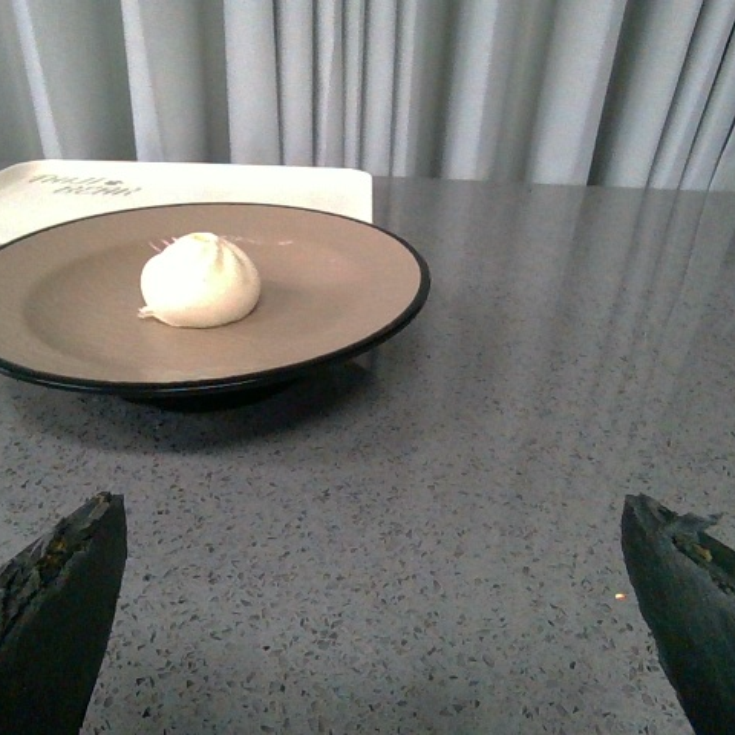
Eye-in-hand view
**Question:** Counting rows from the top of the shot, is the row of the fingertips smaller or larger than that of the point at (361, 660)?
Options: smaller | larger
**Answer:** smaller

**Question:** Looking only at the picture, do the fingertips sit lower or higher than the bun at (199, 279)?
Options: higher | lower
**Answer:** lower

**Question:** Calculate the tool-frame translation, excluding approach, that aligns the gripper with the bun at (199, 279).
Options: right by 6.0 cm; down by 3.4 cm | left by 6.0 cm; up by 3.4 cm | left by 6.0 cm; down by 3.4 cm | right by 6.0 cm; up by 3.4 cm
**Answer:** left by 6.0 cm; down by 3.4 cm

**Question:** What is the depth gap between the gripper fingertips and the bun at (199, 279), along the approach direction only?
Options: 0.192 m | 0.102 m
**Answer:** 0.192 m

